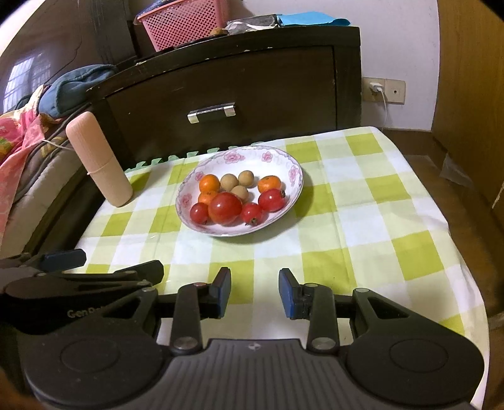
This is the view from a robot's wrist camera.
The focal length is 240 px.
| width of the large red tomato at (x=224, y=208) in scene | 38 millimeters |
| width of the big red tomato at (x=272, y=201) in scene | 35 millimeters |
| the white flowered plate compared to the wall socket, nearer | The white flowered plate |
